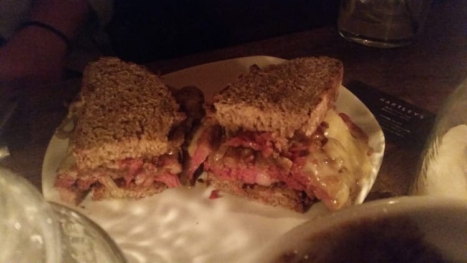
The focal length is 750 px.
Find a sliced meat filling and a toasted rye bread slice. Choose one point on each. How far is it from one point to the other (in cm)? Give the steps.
Sliced meat filling: at (295, 160), depth ≈ 52.1 cm
Toasted rye bread slice: at (281, 96), depth ≈ 54.2 cm
Offset in the image plane ≈ 4.6 cm
Depth offset = 54.2 - 52.1 = 2.1 cm
Distance = √(offset in the image plane² + depth offset²) = √(4.6² + 2.1²) = 5.1 cm
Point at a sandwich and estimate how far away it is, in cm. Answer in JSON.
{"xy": [282, 138], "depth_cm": 52.9}
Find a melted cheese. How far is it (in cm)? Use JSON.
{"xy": [339, 164], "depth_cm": 52.2}
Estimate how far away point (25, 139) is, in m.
0.569
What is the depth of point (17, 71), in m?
0.703
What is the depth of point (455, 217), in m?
0.295
